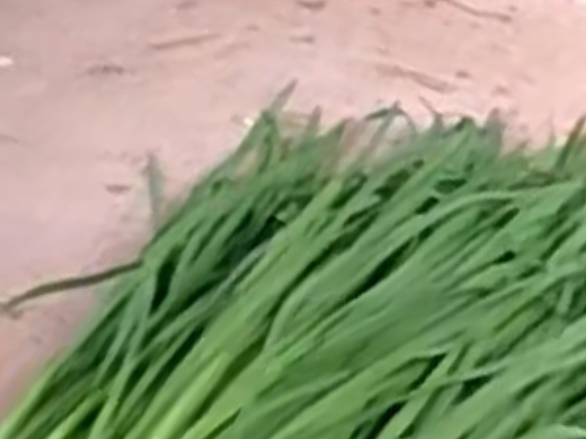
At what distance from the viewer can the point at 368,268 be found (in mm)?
694

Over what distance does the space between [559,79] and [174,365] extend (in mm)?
442

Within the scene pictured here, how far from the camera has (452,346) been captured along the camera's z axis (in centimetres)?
65.4

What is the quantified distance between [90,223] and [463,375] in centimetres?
28.0

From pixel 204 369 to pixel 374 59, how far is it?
0.420 m

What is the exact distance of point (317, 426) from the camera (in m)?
0.606

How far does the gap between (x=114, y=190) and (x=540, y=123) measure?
28.7cm

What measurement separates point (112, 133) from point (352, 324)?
1.060 ft

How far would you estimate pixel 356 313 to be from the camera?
0.660m

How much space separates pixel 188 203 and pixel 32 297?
11.3cm

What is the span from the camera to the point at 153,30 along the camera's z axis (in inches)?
40.35

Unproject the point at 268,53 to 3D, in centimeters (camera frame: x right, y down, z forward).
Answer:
(-1.8, -12.2, 99.6)

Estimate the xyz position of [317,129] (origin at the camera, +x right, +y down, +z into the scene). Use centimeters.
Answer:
(1.7, -6.1, 91.7)

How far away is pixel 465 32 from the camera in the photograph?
40.49 inches

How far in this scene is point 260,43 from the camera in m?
1.007

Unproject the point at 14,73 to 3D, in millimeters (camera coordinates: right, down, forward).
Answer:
(-200, -106, 984)

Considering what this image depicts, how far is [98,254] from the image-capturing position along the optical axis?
2.632 ft

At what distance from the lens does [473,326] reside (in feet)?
2.195
